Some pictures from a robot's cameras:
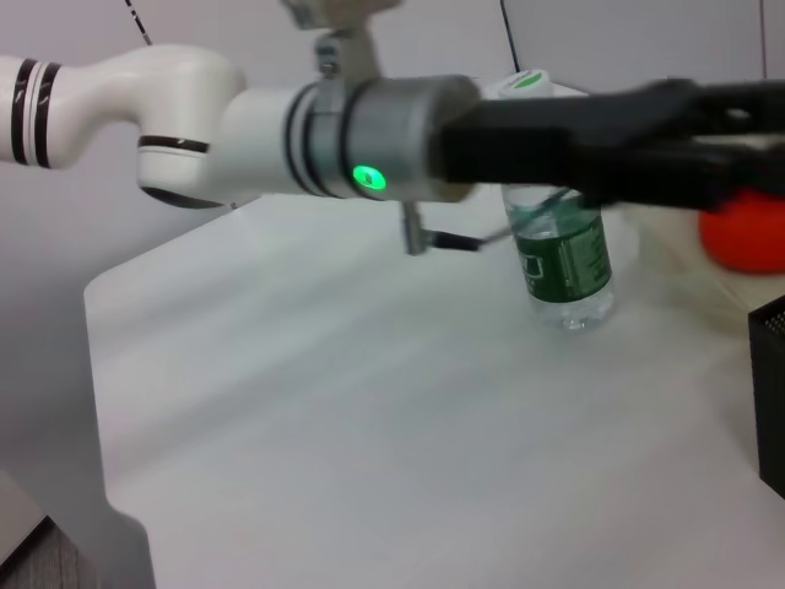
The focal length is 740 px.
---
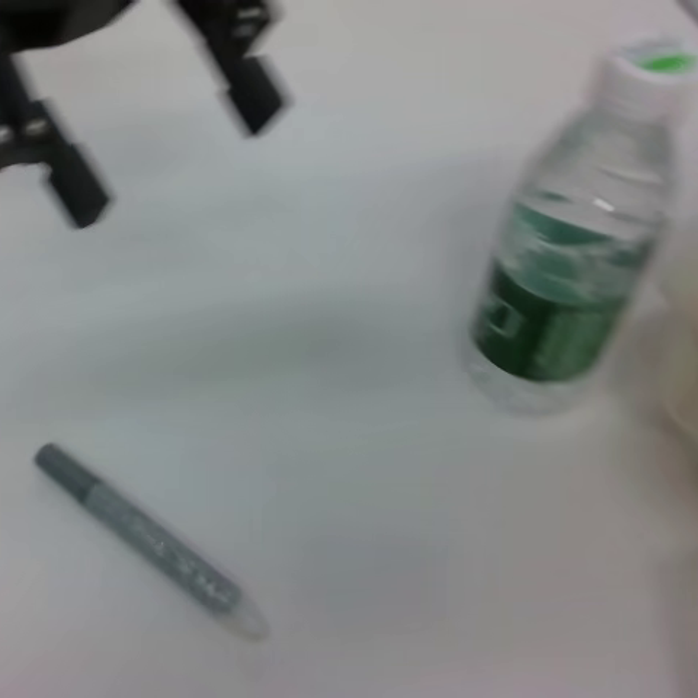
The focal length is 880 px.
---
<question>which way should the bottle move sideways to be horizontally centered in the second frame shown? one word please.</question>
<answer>left</answer>
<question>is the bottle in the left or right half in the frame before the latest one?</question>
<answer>right</answer>
